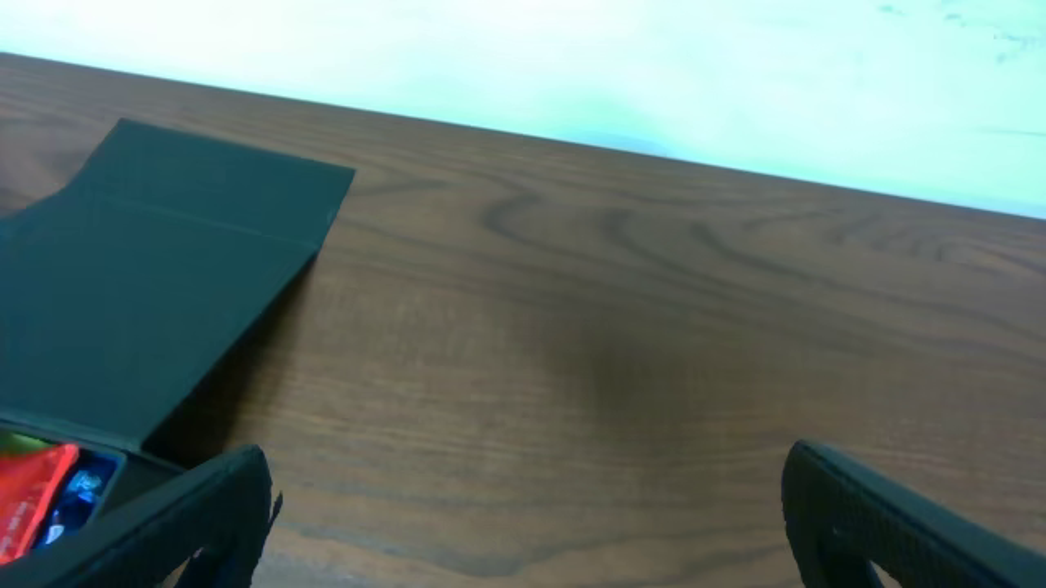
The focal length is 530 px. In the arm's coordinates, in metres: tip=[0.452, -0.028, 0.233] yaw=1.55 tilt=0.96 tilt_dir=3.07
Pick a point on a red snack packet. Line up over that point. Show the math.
Red snack packet: at (35, 471)
Spot straight below the gripper: (489, 564)
Gap right in the image ~ -0.229 m
Gap up in the image ~ 0.036 m
Image right, in the arm's axes = (cos(yaw), sin(yaw)) = (cos(1.55), sin(1.55)) = (0.021, 1.000)
Image up, in the arm's axes = (-sin(yaw), cos(yaw)) = (-1.000, 0.021)
Move = gap right * image right + gap up * image up = -0.229 * (0.021, 1.000) + 0.036 * (-1.000, 0.021) = (-0.041, -0.228) m
New position = tip + move = (0.452, -0.028) + (-0.041, -0.228) = (0.411, -0.256) m
Length of the move = sqrt((-0.041)**2 + (-0.228)**2) = 0.232 m
Already lined up (within 0.02 m)? 0.232 >= 0.02, so no
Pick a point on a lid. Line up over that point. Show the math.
Lid: at (154, 255)
Spot straight below the gripper: (489, 564)
Gap right in the image ~ -0.237 m
Gap up in the image ~ 0.185 m
Image right, in the arm's axes = (cos(yaw), sin(yaw)) = (cos(1.55), sin(1.55)) = (0.021, 1.000)
Image up, in the arm's axes = (-sin(yaw), cos(yaw)) = (-1.000, 0.021)
Move = gap right * image right + gap up * image up = -0.237 * (0.021, 1.000) + 0.185 * (-1.000, 0.021) = (-0.190, -0.233) m
New position = tip + move = (0.452, -0.028) + (-0.190, -0.233) = (0.262, -0.261) m
Length of the move = sqrt((-0.190)**2 + (-0.233)**2) = 0.301 m
Already lined up (within 0.02 m)? 0.301 >= 0.02, so no
